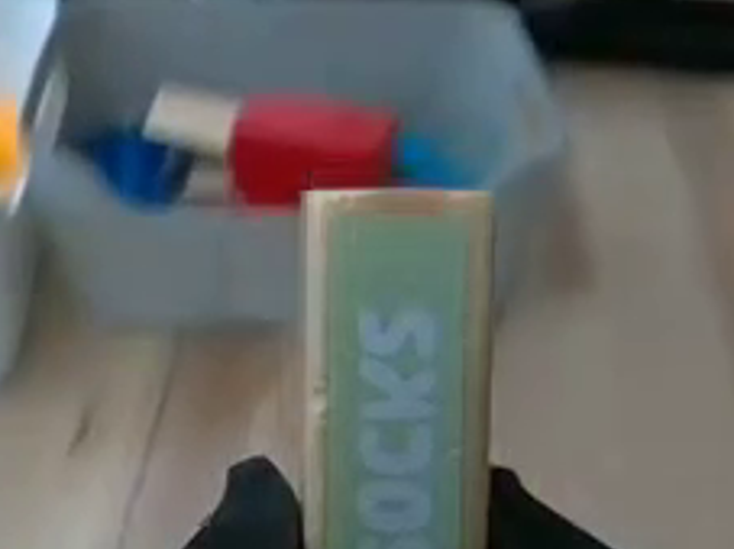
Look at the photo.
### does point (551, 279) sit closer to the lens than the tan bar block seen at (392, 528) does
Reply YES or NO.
NO.

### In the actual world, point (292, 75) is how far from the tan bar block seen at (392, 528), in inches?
16.6 in.

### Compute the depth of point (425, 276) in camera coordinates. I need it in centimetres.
7.6 cm.

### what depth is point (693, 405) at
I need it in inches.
15.7 in.

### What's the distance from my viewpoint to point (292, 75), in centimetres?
48.4 cm.

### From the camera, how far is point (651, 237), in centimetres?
48.8 cm.

